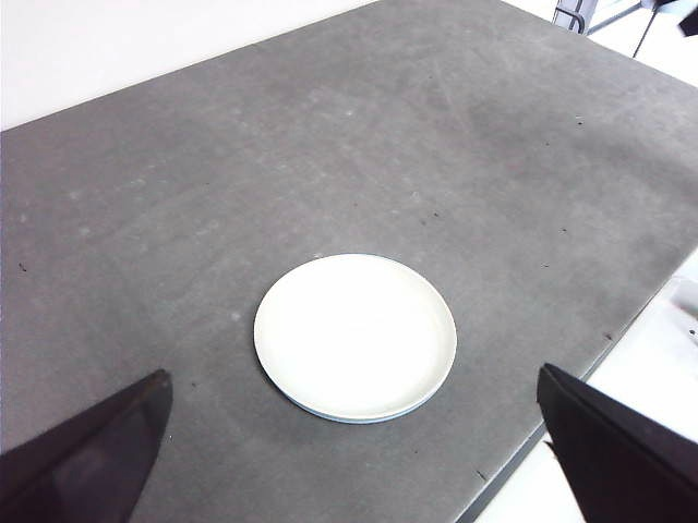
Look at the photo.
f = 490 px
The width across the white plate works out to 0.21 meters.
